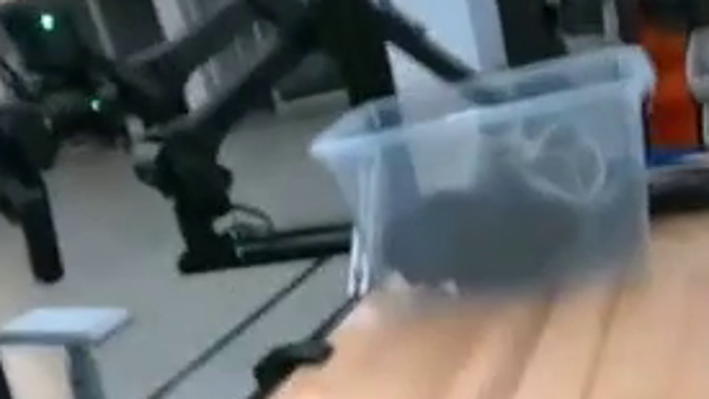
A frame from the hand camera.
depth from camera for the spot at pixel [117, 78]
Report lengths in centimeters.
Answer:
about 93.0 centimeters
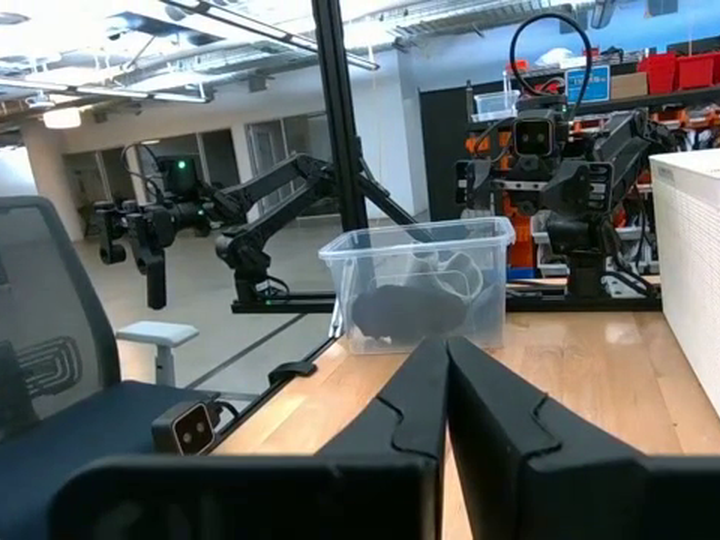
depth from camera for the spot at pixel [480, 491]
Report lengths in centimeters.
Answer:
about 7.4 centimeters
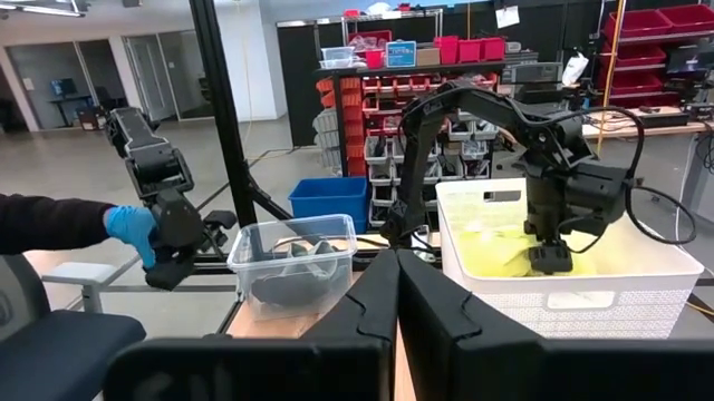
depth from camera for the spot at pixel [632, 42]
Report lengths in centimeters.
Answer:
about 408.8 centimeters
